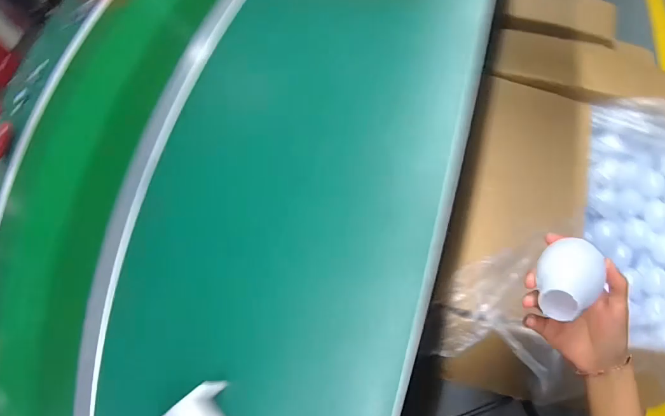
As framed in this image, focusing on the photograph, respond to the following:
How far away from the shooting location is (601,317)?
0.885ft

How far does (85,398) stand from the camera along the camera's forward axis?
1.215 feet

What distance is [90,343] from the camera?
1.285ft

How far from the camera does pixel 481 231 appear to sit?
0.616 metres

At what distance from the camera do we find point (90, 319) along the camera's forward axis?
40.1 cm

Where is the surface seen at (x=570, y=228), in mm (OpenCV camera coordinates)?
(409, 28, 589)

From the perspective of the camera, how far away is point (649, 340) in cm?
49.7

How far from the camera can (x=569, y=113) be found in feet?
2.187

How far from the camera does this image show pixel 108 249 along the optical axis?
42.7cm

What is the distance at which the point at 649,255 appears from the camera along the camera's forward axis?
57.7 centimetres
